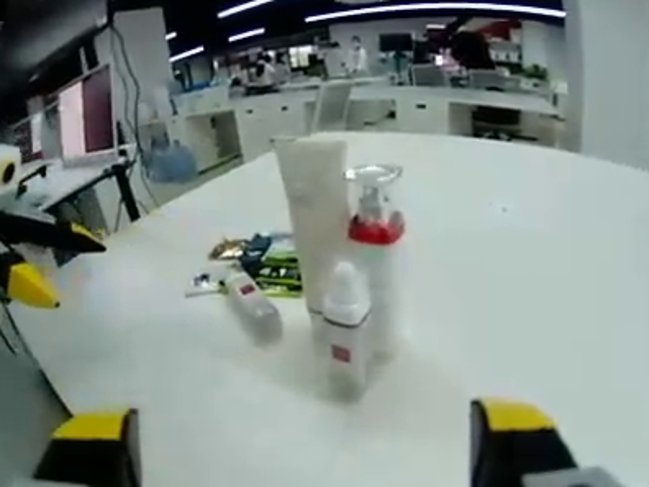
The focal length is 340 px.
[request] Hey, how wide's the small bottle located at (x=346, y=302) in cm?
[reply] 3.0 cm.
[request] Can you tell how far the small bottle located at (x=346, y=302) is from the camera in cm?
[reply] 22.1 cm.
